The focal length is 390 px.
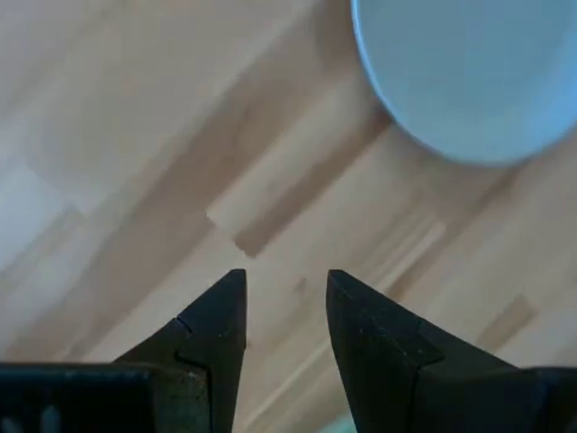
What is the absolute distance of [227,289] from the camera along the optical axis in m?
0.088

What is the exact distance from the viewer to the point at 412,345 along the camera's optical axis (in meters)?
0.067

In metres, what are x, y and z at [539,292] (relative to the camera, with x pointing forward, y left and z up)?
(0.333, -0.204, -0.063)

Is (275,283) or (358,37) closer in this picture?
(358,37)

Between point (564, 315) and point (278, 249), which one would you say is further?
point (564, 315)

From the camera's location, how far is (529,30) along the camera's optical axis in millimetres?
271

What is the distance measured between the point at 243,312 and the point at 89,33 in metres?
0.177

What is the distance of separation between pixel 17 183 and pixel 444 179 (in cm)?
26.4

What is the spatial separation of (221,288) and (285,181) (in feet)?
0.514

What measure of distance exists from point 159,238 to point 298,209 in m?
0.087

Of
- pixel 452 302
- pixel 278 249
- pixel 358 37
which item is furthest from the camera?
pixel 452 302

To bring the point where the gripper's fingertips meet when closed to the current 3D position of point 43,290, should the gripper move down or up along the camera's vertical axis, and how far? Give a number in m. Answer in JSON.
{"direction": "down", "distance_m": 0.022}

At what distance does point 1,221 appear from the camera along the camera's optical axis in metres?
0.193

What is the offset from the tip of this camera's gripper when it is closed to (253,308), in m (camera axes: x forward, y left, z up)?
(0.143, 0.024, -0.040)

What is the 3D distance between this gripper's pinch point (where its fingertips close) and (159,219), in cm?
13.5

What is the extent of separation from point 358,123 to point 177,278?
148 millimetres

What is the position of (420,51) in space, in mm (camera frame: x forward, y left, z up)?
(248, -81, 102)

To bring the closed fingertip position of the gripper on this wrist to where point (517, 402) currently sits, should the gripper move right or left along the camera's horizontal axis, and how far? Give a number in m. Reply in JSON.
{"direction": "right", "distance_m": 0.023}

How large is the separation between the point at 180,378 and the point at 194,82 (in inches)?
7.78

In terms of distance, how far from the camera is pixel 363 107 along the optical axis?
0.811 feet

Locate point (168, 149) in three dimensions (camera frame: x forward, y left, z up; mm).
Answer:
(214, 67, 37)

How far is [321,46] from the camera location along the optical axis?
230 mm

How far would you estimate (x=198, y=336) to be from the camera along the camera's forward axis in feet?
0.214

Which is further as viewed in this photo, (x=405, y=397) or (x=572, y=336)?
(x=572, y=336)

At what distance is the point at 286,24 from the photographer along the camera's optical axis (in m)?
0.221

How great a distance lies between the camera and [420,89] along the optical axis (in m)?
0.252

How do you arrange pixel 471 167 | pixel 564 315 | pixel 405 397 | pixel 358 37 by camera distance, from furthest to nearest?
1. pixel 564 315
2. pixel 471 167
3. pixel 358 37
4. pixel 405 397
